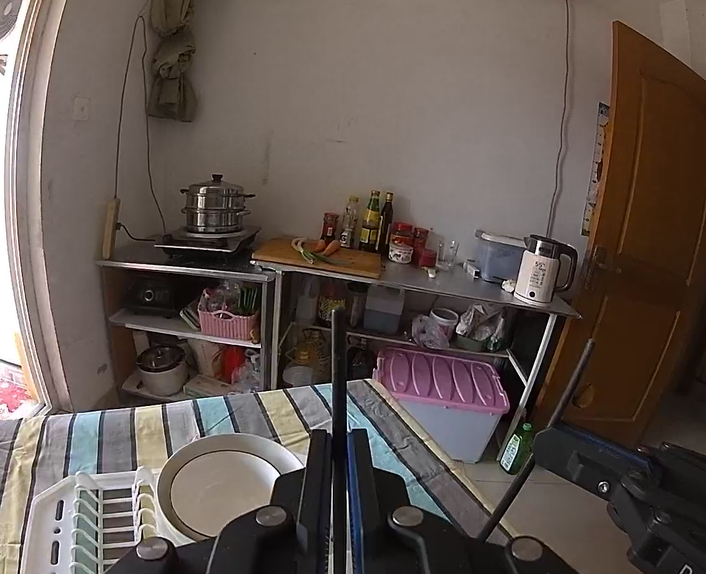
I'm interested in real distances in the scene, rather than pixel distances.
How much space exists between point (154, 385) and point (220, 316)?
50.8 centimetres

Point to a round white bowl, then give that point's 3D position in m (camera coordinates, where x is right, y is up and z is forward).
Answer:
(215,488), at (-0.142, -0.204, 0.337)

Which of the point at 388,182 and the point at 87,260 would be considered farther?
the point at 388,182

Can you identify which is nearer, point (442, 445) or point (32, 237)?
point (32, 237)

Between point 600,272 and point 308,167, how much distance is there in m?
1.29

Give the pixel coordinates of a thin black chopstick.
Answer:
(338,404)

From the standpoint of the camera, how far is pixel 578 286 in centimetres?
132.5

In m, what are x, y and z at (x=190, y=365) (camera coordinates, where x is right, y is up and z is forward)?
(-0.738, -0.342, 1.607)

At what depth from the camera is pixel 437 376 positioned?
148.2 cm

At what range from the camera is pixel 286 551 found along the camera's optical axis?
65mm

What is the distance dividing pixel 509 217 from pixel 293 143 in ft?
3.29

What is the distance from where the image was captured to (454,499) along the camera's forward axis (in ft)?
1.42

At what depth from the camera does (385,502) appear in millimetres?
79

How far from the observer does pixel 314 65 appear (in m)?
1.50

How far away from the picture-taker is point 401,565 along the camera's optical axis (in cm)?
6.1

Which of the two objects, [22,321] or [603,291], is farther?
[603,291]

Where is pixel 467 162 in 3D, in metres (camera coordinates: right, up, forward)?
(0.497, 0.555, 1.567)

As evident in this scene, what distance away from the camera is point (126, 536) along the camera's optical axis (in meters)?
0.29

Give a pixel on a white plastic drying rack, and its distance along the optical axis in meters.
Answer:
(53, 535), 0.254 meters

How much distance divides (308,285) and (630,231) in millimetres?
1365

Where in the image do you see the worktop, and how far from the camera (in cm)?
[246,410], 55.4 cm
